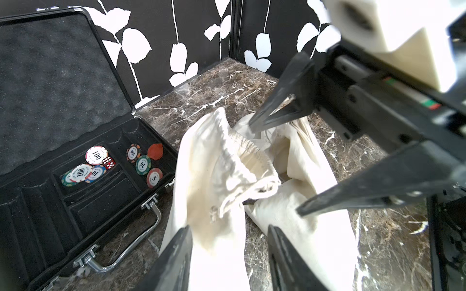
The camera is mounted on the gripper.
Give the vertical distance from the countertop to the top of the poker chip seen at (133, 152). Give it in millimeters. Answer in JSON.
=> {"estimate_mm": 30}
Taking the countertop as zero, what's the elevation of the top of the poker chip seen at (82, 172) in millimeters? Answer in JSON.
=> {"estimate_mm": 15}
